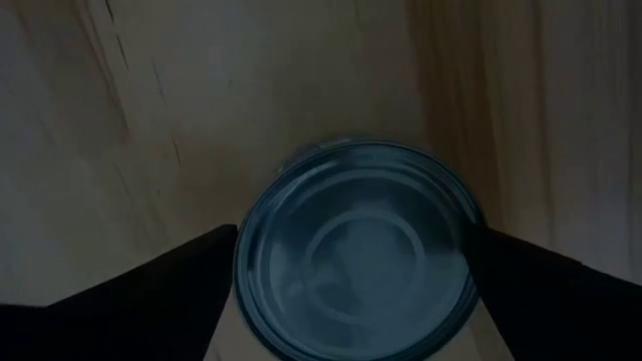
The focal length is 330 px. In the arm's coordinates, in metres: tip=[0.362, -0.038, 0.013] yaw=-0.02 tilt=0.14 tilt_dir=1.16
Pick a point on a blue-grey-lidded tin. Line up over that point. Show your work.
Blue-grey-lidded tin: pixel (356, 252)
Spot straight below the gripper: (352, 236)
Gap right in the picture ≈ 0.001 m
Gap up in the picture ≈ -0.004 m
Picture right, in the arm's axes = (cos(yaw), sin(yaw)) = (cos(-0.02), sin(-0.02)) = (1.000, -0.020)
Picture up, in the arm's axes = (-sin(yaw), cos(yaw)) = (0.020, 1.000)
Move = gap right × picture right + gap up × picture up = 0.001 × (1.000, -0.020) + (-0.004) × (0.020, 1.000) = (0.001, -0.004) m
New position = tip + move = (0.362, -0.038) + (0.001, -0.004) = (0.363, -0.042) m
Length of the move = √(0.001² + (-0.004)²) = 0.004 m
Lined up to begin with (within 0.02 m)? 0.004 < 0.02, so yes
